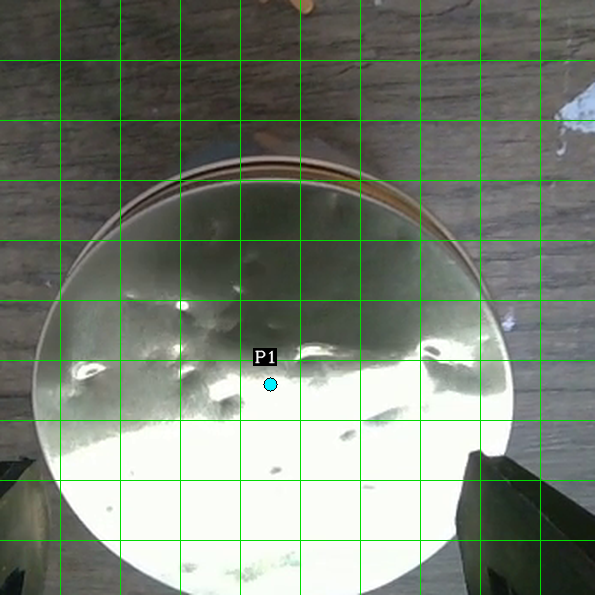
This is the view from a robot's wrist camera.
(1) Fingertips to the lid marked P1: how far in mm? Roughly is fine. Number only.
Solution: 21
